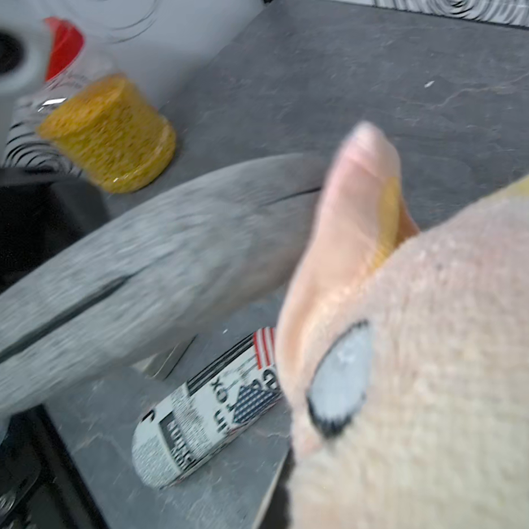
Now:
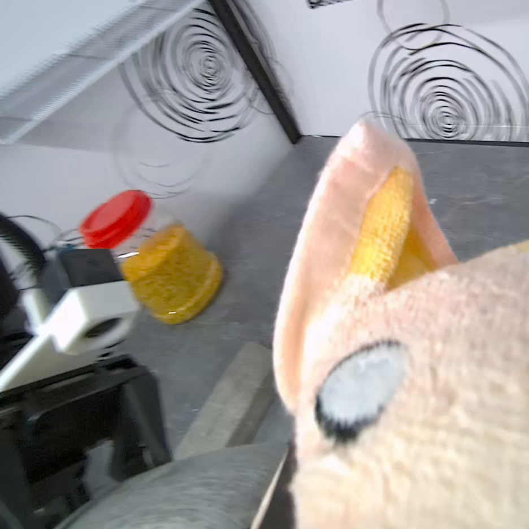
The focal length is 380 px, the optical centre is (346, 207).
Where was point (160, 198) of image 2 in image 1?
[98, 40]
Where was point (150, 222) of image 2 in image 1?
[82, 67]
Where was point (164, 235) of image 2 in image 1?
[102, 85]
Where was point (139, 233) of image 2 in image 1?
[68, 79]
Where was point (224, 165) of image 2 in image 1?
[179, 14]
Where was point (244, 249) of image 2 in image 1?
[203, 117]
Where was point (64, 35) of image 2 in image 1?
out of view
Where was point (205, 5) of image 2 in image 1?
out of view
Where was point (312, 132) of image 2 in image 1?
out of view
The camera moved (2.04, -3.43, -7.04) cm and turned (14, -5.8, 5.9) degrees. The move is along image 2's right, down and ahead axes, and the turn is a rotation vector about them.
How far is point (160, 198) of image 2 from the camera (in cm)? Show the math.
Match in image 1: (98, 40)
Lens distortion: small, but non-square pixels can throw off triangulation
Depth by eye: about 78.7 cm
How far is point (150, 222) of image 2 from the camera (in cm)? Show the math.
Match in image 1: (82, 67)
Lens distortion: small, but non-square pixels can throw off triangulation
Depth by eye: about 58.9 cm
